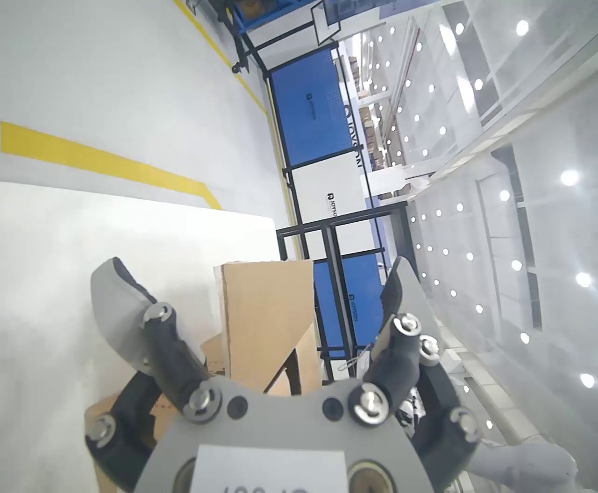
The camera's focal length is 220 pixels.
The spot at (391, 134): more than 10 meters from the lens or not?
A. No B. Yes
A
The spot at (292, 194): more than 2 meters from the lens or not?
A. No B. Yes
B
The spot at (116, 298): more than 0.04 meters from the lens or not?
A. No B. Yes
B
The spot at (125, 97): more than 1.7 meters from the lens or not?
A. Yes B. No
B
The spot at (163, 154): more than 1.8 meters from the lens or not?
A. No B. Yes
A
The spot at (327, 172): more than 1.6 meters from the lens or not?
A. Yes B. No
A
